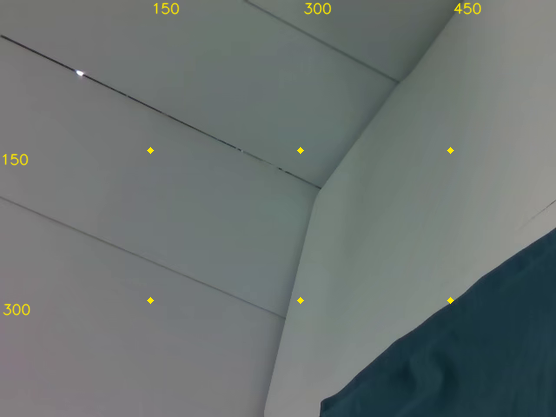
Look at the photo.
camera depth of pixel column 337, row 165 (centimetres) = 128.4
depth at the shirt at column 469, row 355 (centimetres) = 45.6
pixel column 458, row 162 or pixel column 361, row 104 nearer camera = pixel column 458, row 162
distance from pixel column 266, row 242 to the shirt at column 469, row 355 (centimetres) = 77.7
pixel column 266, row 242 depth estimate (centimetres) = 120.6
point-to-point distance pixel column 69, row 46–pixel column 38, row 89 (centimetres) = 12.3
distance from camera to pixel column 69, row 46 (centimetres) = 122.2
